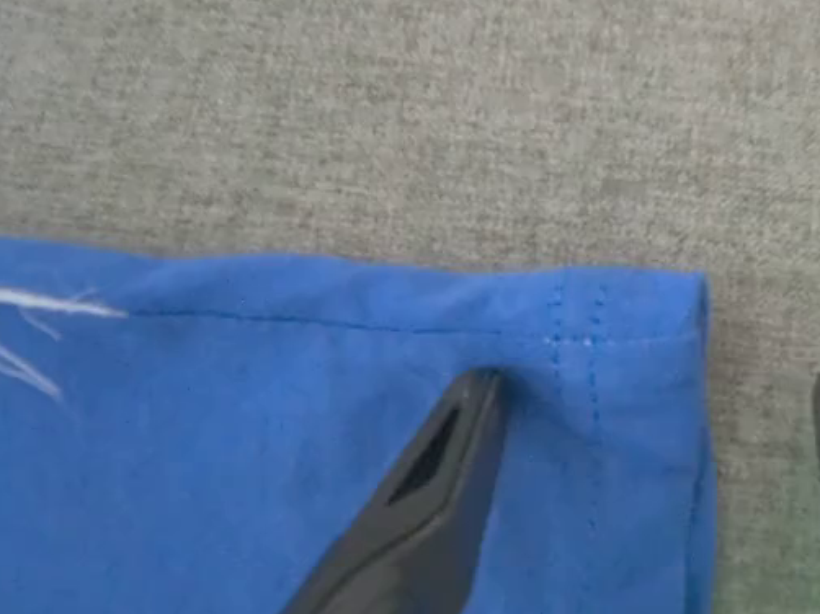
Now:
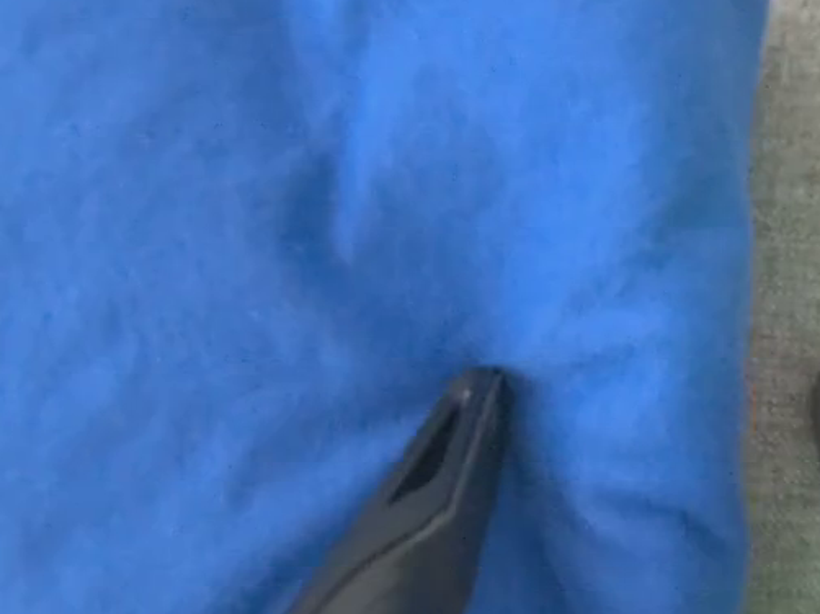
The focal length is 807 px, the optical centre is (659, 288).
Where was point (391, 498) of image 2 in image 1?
on the gripper
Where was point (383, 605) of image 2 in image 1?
on the gripper
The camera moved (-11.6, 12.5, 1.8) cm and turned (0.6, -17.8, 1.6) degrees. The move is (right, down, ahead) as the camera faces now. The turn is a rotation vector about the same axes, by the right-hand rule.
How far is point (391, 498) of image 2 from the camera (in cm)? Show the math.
Same point in image 1: it moves with the camera, so can't triangulate
Depth ~ 8.2 cm
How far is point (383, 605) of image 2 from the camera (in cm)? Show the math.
Same point in image 1: it moves with the camera, so can't triangulate
Depth ~ 7.1 cm
